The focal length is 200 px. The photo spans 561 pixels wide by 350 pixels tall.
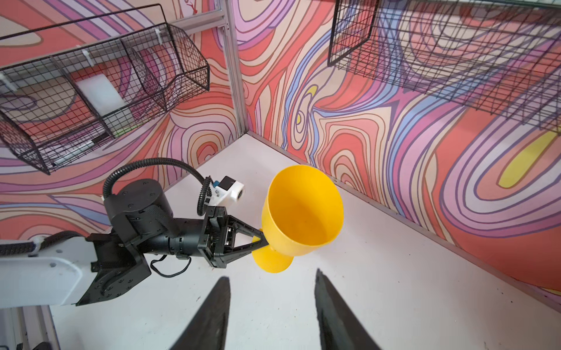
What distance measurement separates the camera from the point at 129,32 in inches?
17.45

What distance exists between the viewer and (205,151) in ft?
2.551

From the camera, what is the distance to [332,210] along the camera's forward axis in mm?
232

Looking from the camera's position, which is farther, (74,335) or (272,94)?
(272,94)

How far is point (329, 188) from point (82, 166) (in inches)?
24.10

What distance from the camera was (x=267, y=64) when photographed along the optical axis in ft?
2.008

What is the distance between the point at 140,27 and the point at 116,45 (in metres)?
0.073

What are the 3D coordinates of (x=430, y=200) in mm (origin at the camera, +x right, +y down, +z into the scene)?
(408, 60, 495)

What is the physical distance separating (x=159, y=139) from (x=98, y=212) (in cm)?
26.5

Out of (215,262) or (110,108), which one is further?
(110,108)

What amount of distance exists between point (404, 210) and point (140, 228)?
631 millimetres

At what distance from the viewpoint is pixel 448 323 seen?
391mm

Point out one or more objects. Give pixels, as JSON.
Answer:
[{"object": "glass", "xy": [301, 208]}]

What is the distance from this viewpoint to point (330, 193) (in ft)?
0.762

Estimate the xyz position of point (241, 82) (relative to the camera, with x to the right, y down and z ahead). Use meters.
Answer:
(-0.103, -0.321, 0.729)

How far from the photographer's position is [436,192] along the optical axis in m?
0.475

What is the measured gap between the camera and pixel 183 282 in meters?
0.462

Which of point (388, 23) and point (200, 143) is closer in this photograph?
point (388, 23)
